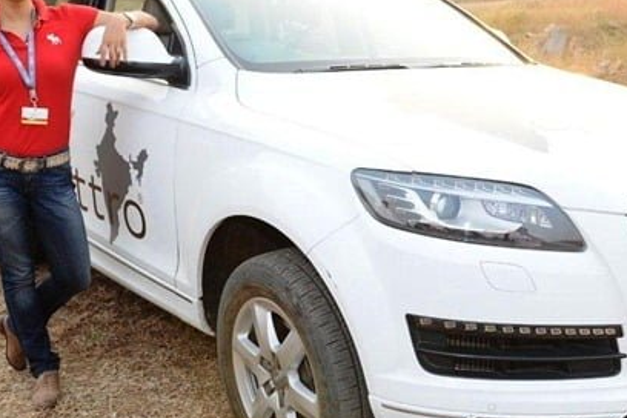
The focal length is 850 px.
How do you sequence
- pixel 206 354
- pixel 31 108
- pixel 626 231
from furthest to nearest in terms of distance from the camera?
1. pixel 206 354
2. pixel 31 108
3. pixel 626 231

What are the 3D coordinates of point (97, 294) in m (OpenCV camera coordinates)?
(-1.03, 0.41, 4.28)

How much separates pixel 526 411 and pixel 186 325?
2087mm

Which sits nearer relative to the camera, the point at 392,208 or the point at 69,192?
the point at 392,208

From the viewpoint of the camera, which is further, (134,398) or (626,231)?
(134,398)

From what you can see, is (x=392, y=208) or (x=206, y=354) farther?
(x=206, y=354)

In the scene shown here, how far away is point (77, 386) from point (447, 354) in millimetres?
1791

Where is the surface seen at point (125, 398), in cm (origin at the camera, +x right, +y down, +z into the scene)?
(-68, 69, 322)

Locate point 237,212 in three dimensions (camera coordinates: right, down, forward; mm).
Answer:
(-219, 10, 2532)

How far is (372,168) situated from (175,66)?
3.34ft

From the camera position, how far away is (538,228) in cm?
204

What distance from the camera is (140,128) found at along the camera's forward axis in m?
3.11

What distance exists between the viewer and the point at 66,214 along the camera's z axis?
123 inches

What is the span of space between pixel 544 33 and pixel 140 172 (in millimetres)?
14125

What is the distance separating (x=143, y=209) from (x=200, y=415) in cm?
75

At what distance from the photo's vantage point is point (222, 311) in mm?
2662

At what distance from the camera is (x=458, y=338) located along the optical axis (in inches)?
81.0

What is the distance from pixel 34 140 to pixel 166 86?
18.6 inches

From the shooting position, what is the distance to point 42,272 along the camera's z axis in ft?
15.3

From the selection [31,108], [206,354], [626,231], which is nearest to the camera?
[626,231]

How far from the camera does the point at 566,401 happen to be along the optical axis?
204 centimetres

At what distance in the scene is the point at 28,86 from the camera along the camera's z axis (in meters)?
2.92

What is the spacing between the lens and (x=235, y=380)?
267cm
